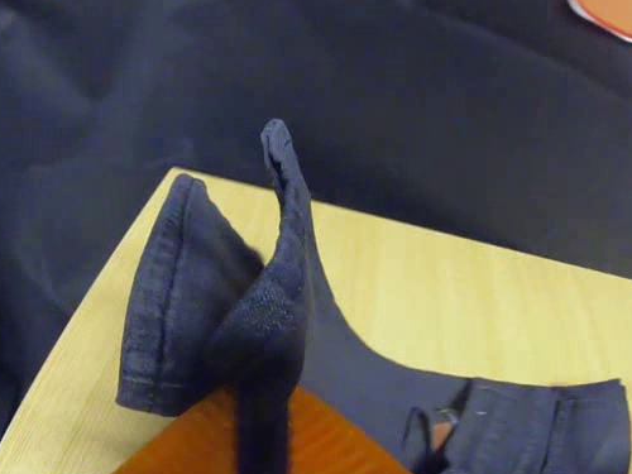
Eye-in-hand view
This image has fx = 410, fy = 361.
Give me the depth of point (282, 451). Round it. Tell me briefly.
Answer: Looking through the camera, point (282, 451) is about 0.10 m away.
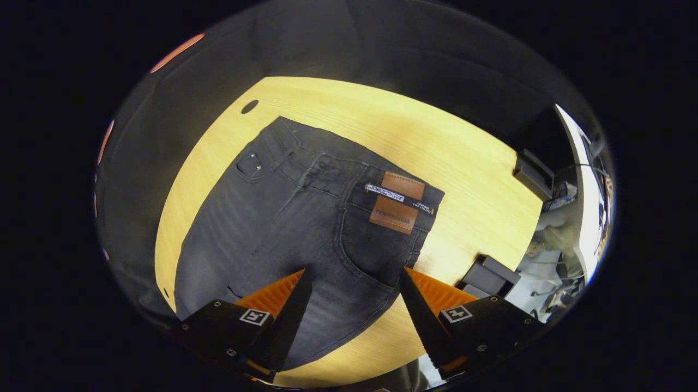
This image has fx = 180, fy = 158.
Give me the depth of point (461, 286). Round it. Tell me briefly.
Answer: Looking through the camera, point (461, 286) is about 0.15 m away.
